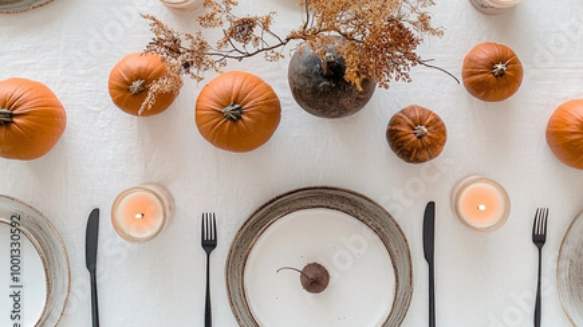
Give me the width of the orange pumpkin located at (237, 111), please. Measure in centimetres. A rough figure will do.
11cm wide.
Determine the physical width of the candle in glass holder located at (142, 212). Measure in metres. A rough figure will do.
Close to 0.09m.
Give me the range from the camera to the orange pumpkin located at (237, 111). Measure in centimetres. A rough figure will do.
I'd estimate 107cm.
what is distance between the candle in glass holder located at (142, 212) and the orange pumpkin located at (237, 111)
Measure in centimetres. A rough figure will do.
About 21cm apart.
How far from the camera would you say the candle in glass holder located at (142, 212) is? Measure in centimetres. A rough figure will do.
That's 114cm.
